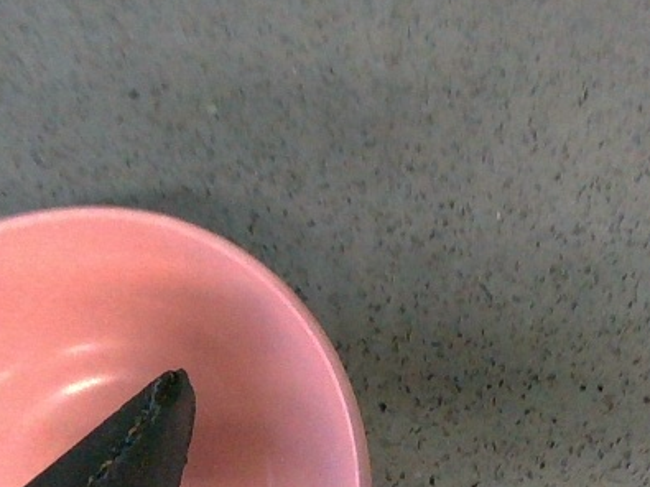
> fingertips—the bowl seen at (58,377) distance?
5.3 in.
